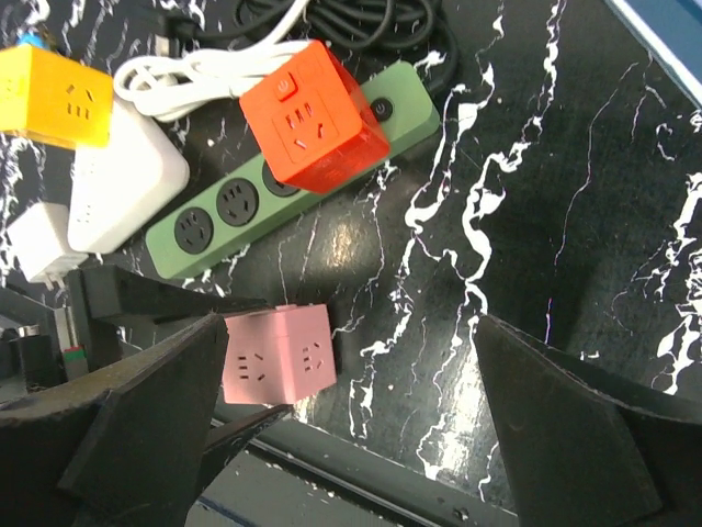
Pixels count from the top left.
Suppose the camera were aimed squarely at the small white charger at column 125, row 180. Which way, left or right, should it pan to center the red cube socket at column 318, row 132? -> Right.
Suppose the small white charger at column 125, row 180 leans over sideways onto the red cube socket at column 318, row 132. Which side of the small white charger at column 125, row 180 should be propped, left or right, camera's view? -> Right.
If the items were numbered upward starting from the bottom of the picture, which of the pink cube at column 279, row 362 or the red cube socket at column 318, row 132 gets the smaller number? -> The pink cube.
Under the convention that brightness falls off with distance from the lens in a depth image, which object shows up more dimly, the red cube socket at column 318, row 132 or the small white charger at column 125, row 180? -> The small white charger.
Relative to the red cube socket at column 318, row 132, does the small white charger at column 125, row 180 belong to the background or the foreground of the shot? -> The background.
